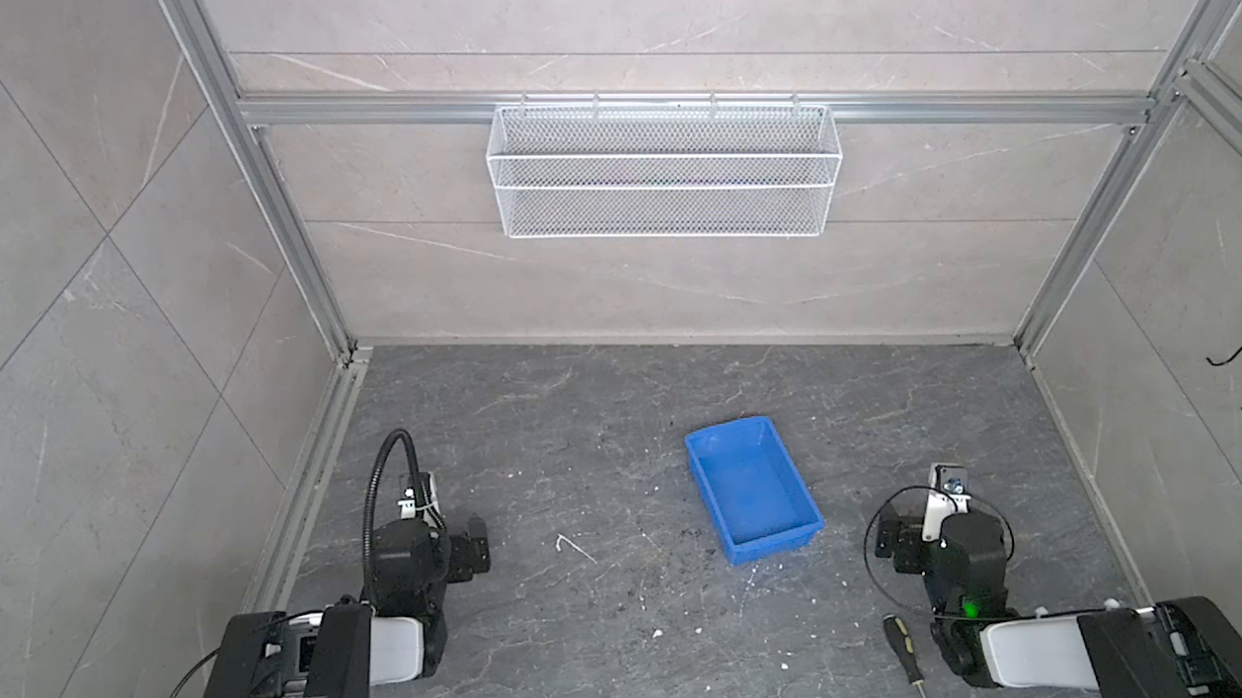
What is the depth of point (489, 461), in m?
1.08
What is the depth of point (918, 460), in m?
1.09
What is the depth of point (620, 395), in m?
1.16
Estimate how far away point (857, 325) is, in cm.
126.0
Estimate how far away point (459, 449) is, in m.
1.09
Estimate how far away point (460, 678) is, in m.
0.88
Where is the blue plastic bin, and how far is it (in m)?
(755, 494), 1.007 m
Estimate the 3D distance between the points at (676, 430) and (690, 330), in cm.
22.7
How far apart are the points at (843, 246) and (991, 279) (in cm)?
27.2
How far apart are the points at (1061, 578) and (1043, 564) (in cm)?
2.7
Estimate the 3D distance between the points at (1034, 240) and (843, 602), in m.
0.64
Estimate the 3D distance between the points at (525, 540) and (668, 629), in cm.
23.3
